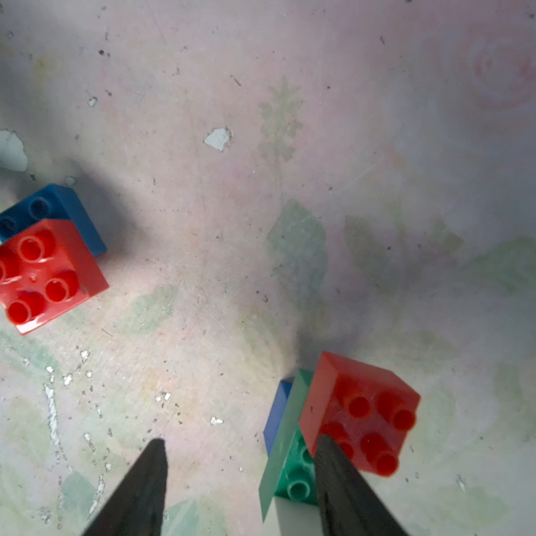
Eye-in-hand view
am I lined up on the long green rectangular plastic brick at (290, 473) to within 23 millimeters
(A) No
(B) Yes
A
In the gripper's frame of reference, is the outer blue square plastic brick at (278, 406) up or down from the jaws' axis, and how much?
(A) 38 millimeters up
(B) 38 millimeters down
B
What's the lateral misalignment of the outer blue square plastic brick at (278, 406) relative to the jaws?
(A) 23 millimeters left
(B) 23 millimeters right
B
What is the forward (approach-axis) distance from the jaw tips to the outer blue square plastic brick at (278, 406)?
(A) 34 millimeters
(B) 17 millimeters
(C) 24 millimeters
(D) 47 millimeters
D
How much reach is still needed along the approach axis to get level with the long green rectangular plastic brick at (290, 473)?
17 millimeters
